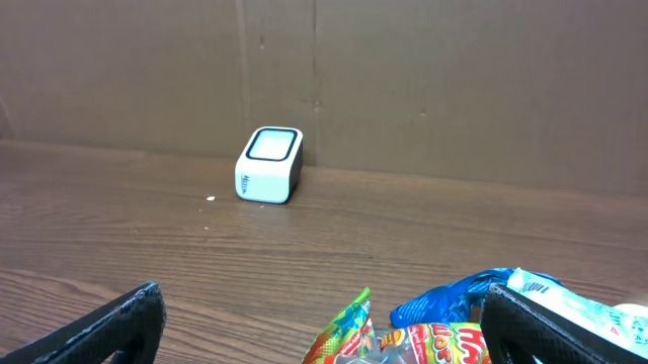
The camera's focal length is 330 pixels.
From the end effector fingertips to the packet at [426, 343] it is 19 cm.
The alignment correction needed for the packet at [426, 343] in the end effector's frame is 8 cm right and 14 cm down.
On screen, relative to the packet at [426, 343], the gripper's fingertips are higher.
